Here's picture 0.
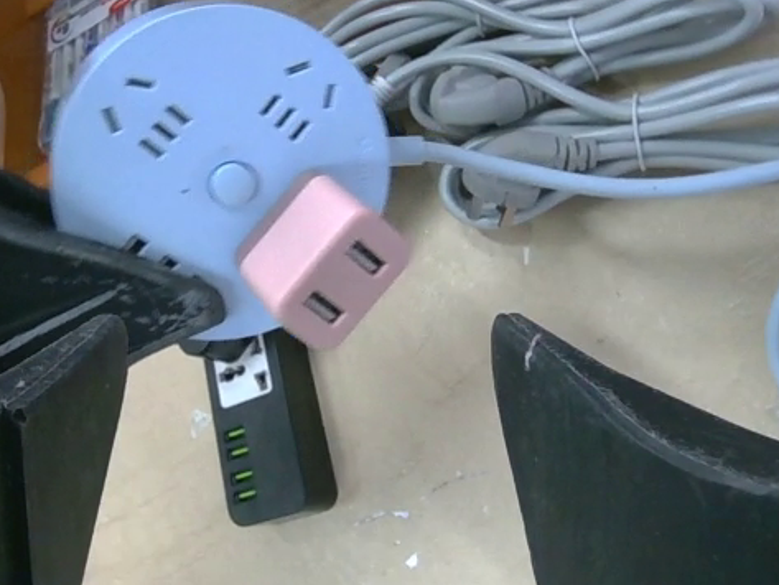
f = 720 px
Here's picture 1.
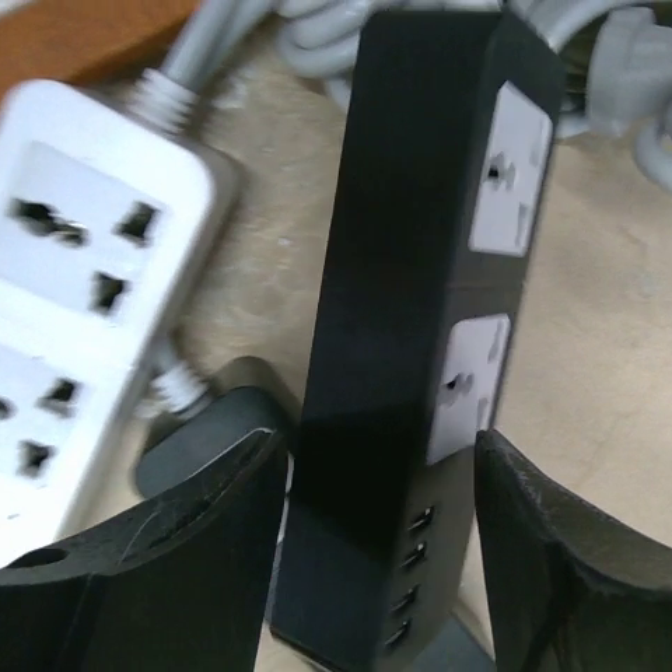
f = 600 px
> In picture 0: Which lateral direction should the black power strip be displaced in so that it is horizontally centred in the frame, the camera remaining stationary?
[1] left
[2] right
2
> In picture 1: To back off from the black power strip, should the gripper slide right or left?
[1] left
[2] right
1
